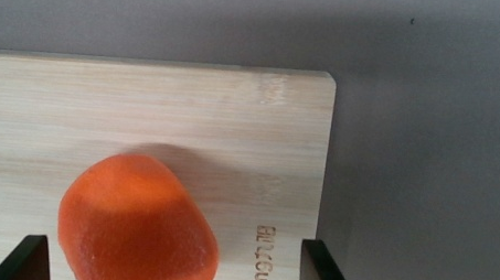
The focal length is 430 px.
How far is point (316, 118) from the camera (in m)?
0.21
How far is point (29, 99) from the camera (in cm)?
22.5
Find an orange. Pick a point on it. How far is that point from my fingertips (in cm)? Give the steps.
Where the fingertips would meet: at (175, 262), depth ~ 16.4 cm
Orange: at (138, 244), depth ~ 16.8 cm
Forward = object depth - fingertip depth = 16.8 - 16.4 = 0.4 cm
Right of the fingertips ~ -1.5 cm
Down from the fingertips ~ -0.6 cm
Straight-line distance = sqrt(forward**2 + right**2 + down**2) = sqrt(0.4**2 + (-1.5)**2 + (-0.6)**2) = 1.7 cm
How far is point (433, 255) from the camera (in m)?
0.24
